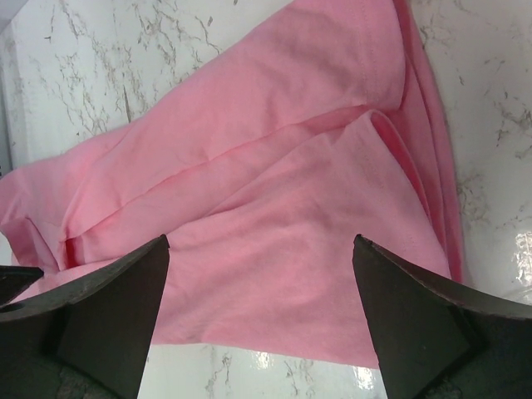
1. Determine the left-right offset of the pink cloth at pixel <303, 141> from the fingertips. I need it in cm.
2.9 centimetres to the right, approximately.
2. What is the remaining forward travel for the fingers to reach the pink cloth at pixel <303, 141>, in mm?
Still 91 millimetres.
